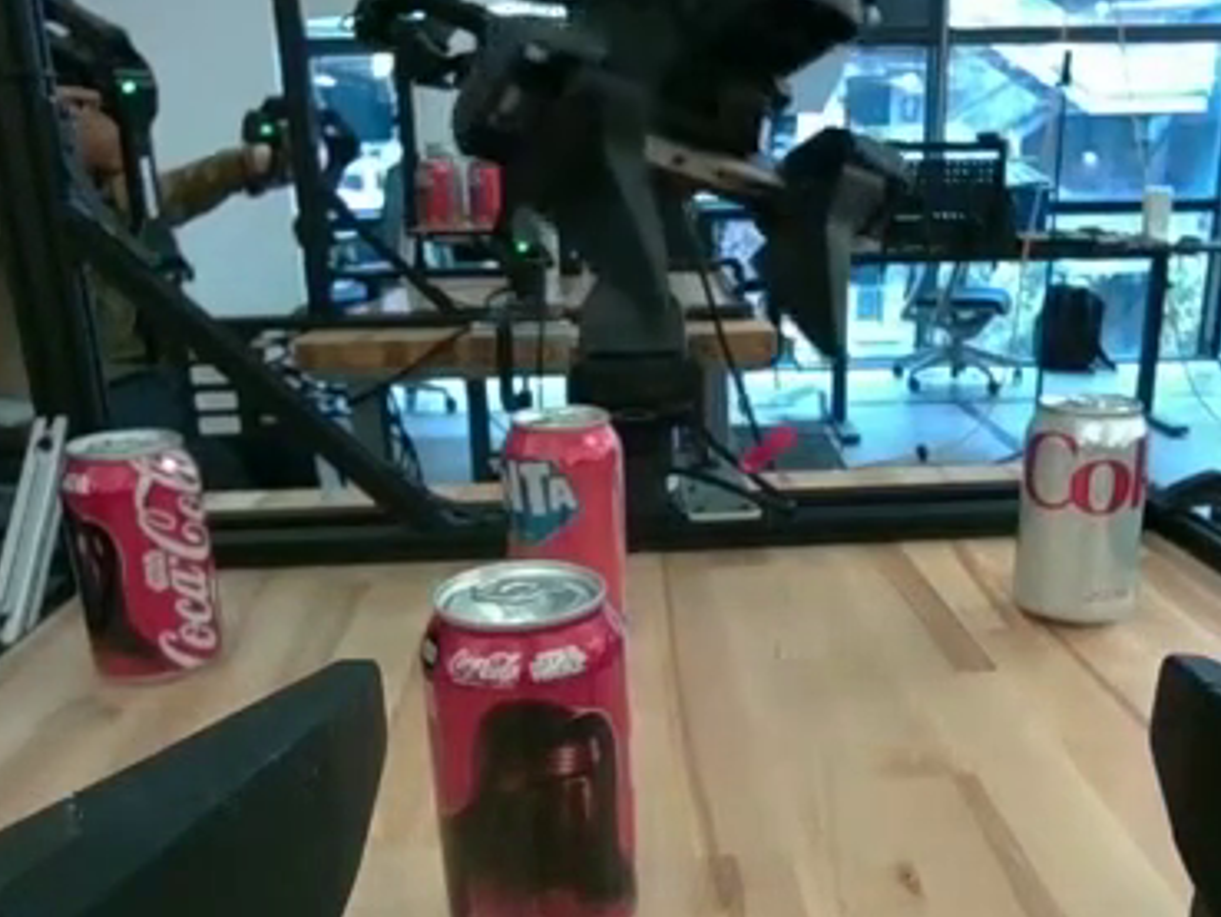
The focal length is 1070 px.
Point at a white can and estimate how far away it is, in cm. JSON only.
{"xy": [1083, 455], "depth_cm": 59.4}
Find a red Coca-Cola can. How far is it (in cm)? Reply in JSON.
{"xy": [130, 488], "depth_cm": 57.5}
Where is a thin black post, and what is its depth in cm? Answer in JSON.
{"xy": [24, 193], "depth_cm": 76.8}
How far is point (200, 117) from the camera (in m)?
3.176
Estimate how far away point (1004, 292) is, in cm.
426.6
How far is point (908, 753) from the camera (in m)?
0.491
